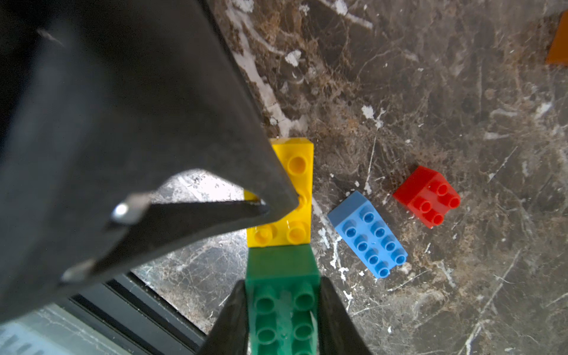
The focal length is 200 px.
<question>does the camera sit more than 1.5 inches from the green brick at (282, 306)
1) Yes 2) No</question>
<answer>1)</answer>
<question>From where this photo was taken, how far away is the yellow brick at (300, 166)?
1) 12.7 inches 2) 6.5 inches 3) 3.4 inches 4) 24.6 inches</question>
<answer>3)</answer>
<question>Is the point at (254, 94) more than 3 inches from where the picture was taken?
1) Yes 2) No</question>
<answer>1)</answer>
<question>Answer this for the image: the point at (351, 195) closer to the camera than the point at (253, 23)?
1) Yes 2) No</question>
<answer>2)</answer>
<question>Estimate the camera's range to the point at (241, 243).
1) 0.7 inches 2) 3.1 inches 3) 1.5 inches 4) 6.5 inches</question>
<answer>4)</answer>
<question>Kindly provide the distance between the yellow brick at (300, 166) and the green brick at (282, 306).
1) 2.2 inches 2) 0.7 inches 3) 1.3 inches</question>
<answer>1)</answer>
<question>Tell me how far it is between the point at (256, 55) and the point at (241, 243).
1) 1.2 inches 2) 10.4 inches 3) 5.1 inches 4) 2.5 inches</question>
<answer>3)</answer>
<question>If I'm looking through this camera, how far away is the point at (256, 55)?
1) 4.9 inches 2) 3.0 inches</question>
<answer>1)</answer>
